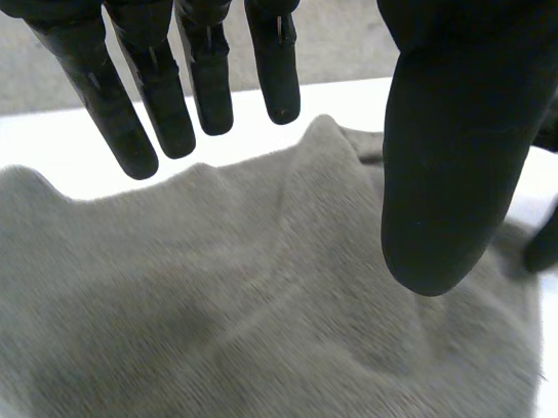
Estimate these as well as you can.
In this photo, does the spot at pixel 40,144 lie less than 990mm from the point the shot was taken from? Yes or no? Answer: Yes.
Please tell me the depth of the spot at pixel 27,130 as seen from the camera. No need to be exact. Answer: Around 604mm.
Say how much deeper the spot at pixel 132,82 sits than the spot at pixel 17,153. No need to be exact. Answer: Around 156mm.
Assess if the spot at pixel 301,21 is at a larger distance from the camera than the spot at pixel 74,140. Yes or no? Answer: Yes.
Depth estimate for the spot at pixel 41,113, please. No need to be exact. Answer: Around 662mm.
